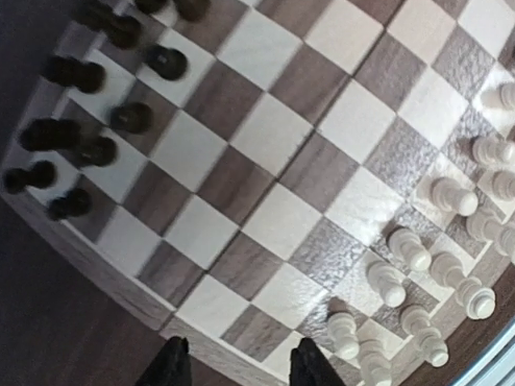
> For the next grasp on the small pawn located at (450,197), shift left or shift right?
The answer is right.
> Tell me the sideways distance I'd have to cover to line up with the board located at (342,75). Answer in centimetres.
I'd say 4.8 centimetres to the right.
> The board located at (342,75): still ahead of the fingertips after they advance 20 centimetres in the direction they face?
no
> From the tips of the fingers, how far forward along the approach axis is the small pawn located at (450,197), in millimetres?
Estimated 63 millimetres.
